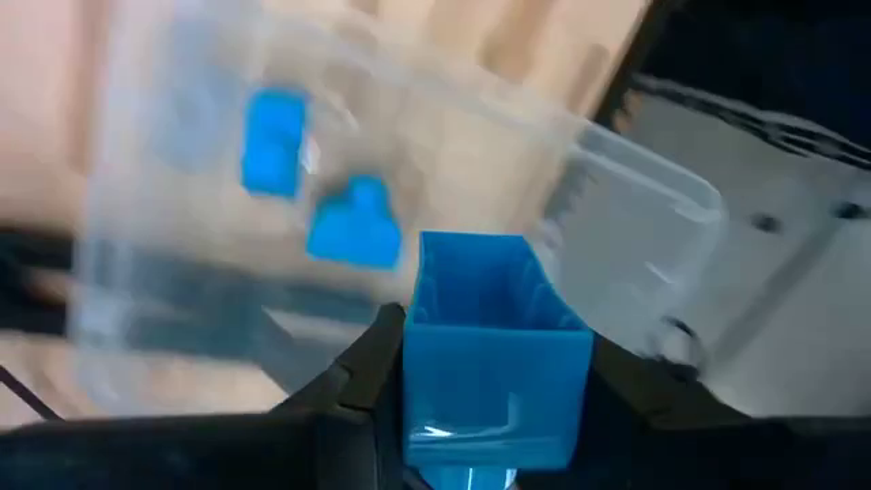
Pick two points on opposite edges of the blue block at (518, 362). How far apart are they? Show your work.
Physical span: about 3.2 cm
Opposite edges: (405, 359), (590, 364)
Span in pixels = sqrt((590 - 405)^2 + (364 - 359)^2) = 185 px
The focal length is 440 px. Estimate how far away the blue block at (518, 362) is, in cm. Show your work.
Depth = focal length * physical span / span in pixels = 440 * 3.2 / 185 = 7.6 cm
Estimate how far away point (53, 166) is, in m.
0.266
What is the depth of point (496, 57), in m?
0.292
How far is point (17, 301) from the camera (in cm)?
28.2
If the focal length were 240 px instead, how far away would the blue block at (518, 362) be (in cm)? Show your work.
Depth = focal length * physical span / span in pixels = 240 * 3.2 / 185 = 4.2 cm
